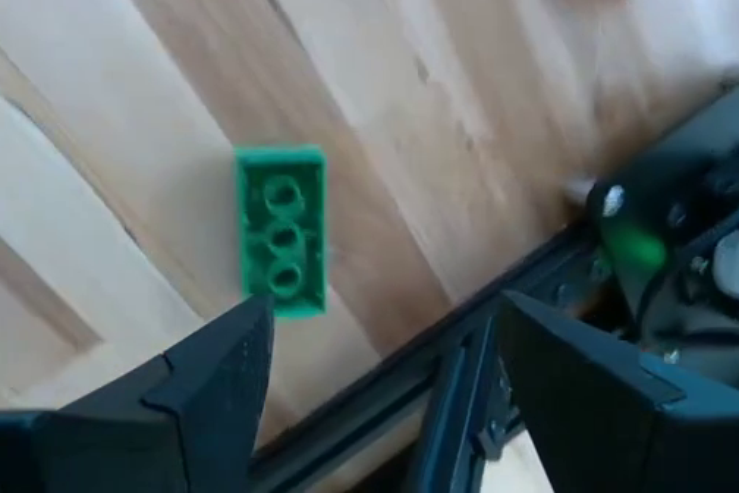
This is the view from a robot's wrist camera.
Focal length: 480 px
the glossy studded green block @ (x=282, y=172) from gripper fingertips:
0.086 m
